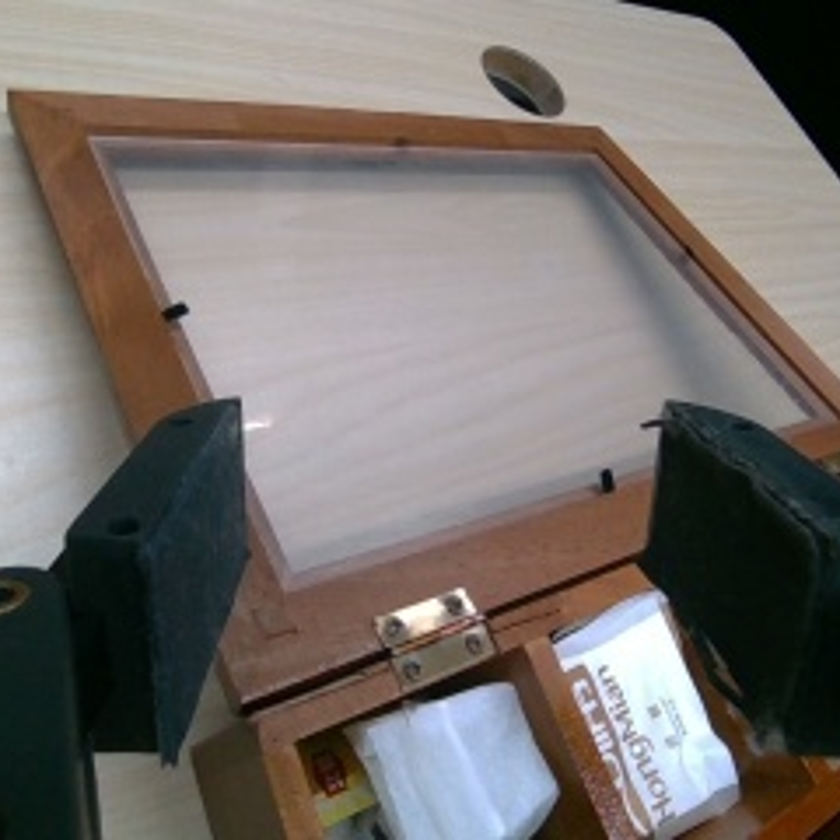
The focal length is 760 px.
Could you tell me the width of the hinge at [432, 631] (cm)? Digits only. 1.5
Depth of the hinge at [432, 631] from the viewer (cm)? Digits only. 15.7
